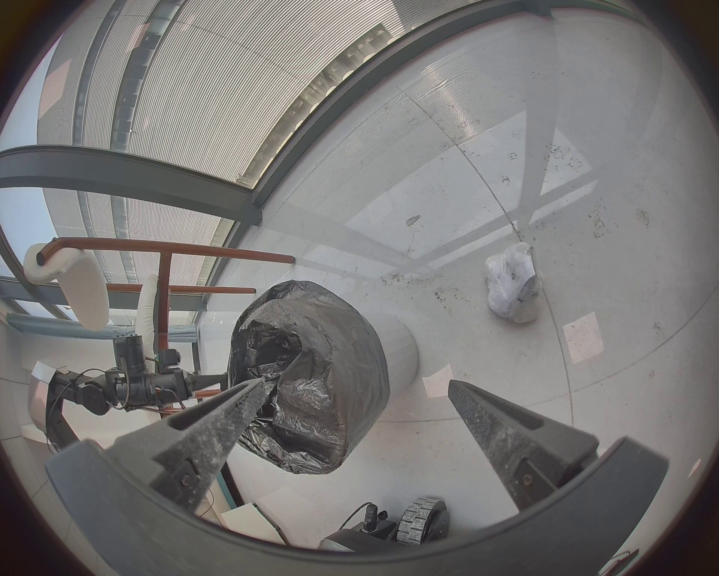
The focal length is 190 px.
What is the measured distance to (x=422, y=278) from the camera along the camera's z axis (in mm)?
364

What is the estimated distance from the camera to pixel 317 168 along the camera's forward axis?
0.605 m

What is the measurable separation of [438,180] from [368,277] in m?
0.259

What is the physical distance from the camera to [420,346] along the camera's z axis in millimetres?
357

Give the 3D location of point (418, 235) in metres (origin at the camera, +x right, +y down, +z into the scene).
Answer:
(0.120, -0.110, 0.374)

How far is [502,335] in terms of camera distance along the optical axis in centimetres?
26.8

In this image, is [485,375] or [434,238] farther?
[434,238]

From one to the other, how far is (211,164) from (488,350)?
1122 mm

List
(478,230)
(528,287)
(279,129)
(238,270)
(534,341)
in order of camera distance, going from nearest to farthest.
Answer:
1. (528,287)
2. (534,341)
3. (478,230)
4. (279,129)
5. (238,270)

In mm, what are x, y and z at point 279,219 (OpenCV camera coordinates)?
(-329, -289, 740)

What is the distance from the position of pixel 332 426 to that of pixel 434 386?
10.04 inches

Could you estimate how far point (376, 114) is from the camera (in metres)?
0.455

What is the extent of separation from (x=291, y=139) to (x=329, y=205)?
429mm

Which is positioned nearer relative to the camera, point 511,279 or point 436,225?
point 511,279

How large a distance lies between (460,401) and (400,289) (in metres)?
0.322

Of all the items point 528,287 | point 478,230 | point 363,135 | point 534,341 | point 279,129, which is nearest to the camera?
point 528,287

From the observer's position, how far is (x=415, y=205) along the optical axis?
38.0 centimetres

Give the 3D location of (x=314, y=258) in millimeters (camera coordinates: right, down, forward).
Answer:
(-133, -95, 571)

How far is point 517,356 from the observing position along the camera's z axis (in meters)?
0.249

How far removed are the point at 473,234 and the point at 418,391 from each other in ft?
1.038

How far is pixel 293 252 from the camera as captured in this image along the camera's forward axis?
0.648m

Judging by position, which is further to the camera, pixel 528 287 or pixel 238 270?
pixel 238 270

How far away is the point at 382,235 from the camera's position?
426 mm
